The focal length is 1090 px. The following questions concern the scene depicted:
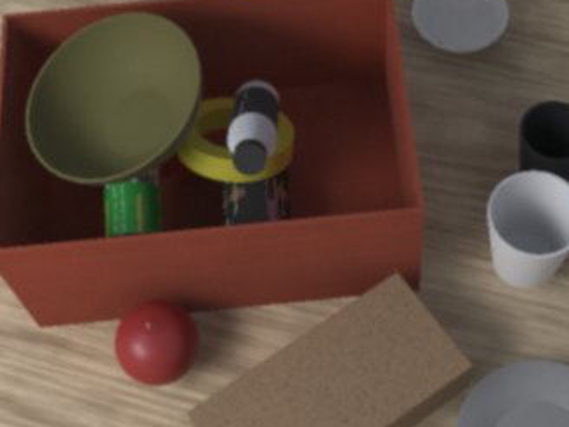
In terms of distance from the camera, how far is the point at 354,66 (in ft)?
3.860

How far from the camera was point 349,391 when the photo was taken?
3.206 feet

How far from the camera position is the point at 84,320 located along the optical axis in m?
1.090

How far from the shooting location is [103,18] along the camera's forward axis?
107.7cm

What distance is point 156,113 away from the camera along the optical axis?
1.041 metres

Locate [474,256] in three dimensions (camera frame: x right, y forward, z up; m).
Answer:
(0.192, 1.095, -0.043)

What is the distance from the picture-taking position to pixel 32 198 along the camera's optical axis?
3.599 ft

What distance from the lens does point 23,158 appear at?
3.540ft

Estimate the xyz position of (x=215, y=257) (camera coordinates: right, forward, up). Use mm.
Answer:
(-61, 985, -40)

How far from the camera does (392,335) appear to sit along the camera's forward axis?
0.998 m

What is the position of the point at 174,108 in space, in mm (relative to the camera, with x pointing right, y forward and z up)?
(-104, 1036, 100)

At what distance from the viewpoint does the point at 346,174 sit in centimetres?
114.8
